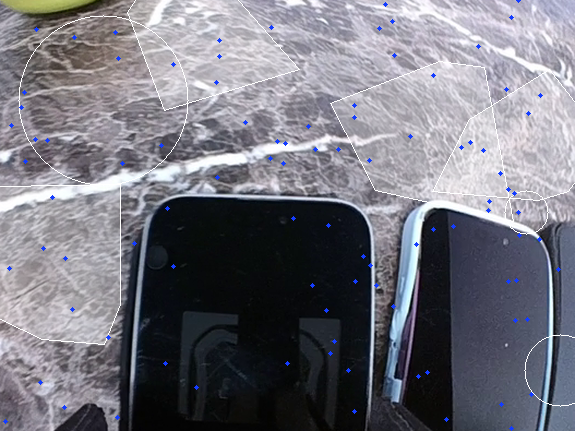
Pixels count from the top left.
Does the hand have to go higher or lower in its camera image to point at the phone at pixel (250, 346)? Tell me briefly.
Direction: up.
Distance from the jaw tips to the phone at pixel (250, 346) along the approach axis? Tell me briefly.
Still 0.020 meters.
